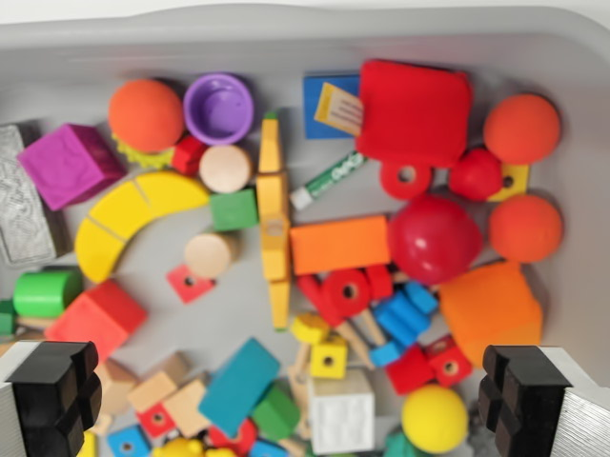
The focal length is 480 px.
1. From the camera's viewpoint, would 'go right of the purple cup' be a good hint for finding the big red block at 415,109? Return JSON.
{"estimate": "yes"}
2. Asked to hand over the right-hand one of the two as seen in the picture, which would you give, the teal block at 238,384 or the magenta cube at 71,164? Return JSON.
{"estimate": "the teal block"}
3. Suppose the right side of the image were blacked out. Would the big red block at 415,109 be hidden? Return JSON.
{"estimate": "yes"}
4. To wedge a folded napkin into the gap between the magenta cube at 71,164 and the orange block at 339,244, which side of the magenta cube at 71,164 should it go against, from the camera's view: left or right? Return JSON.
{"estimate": "right"}
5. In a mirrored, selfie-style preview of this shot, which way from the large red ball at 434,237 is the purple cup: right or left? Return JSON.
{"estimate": "right"}
